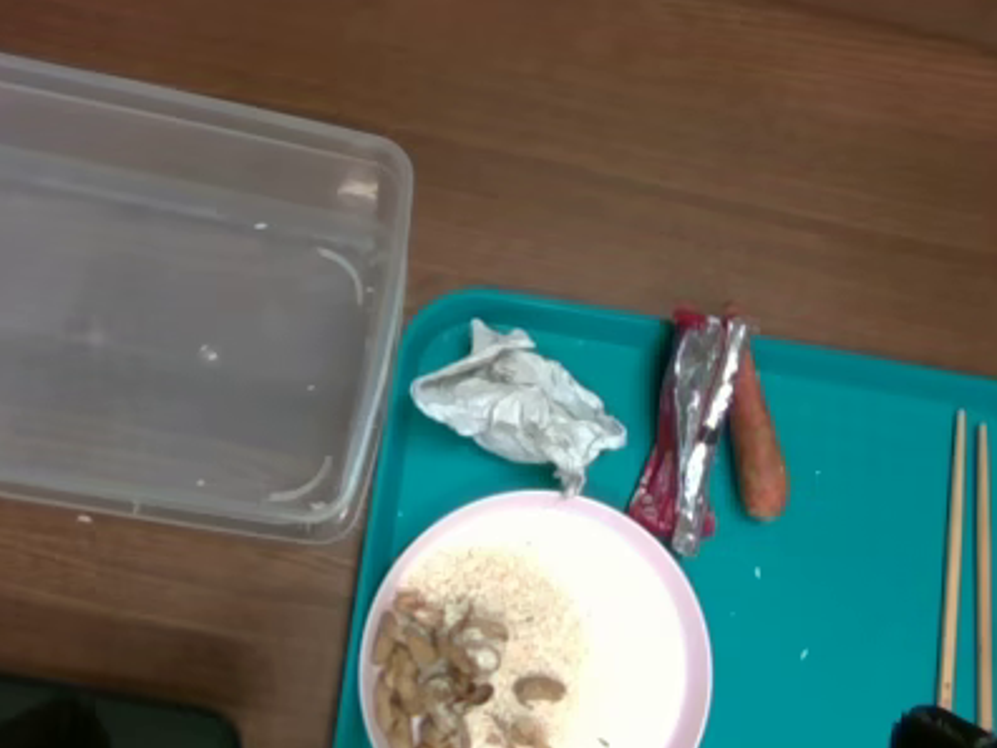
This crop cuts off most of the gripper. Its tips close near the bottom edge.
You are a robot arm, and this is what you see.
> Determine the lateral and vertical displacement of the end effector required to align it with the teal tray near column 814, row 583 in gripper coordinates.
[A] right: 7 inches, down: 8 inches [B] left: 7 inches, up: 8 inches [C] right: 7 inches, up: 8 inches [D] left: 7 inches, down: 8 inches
A
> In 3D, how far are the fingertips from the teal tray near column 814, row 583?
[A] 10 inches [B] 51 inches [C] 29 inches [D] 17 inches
D
